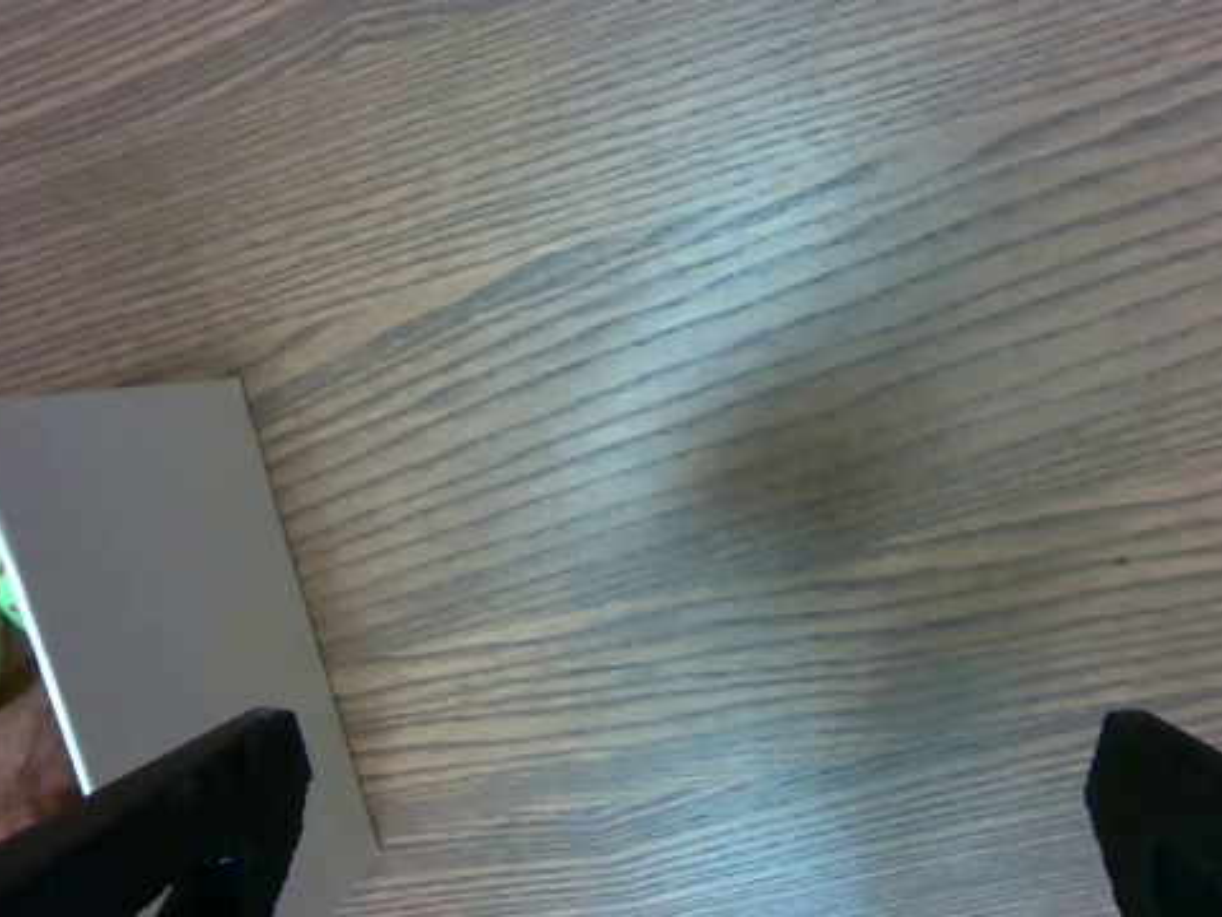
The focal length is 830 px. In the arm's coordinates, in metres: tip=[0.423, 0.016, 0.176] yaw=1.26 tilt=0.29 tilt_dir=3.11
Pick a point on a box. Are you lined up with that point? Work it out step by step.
Box: at (118, 475)
Where the gripper would land: (732, 480)
Offset right in the picture ≈ -0.168 m
Offset up in the picture ≈ 0.009 m
Picture right, in the arm's axes = (cos(yaw), sin(yaw)) = (cos(1.26), sin(1.26)) = (0.306, 0.952)
Picture up, in the arm's axes = (-sin(yaw), cos(yaw)) = (-0.952, 0.306)
Move = offset right * picture right + offset up * picture up = -0.168 * (0.306, 0.952) + 0.009 * (-0.952, 0.306) = (-0.060, -0.157) m
New position = tip + move = (0.423, 0.016) + (-0.060, -0.157) = (0.363, -0.141) m
Distance to move = sqrt((-0.060)^2 + (-0.157)^2) = 0.168 m
Lined up (within 0.02 m)? 0.168 >= 0.02, so no
